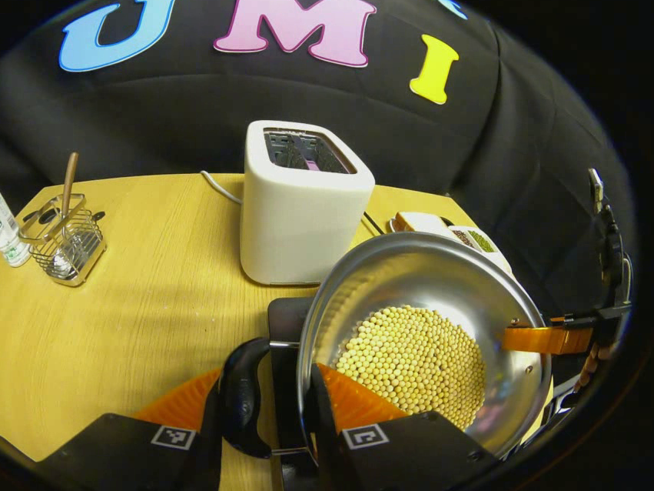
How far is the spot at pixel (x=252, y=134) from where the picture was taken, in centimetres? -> Approximately 26.9 cm.
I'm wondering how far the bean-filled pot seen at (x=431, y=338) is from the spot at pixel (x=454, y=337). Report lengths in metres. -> Approximately 0.037 m.
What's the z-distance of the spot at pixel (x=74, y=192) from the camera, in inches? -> Approximately 13.0 in.
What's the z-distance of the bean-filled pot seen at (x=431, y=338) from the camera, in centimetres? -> Approximately 22.2 cm.
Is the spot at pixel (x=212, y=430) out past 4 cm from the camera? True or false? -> True.
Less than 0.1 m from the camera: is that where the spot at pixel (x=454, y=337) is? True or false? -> False.
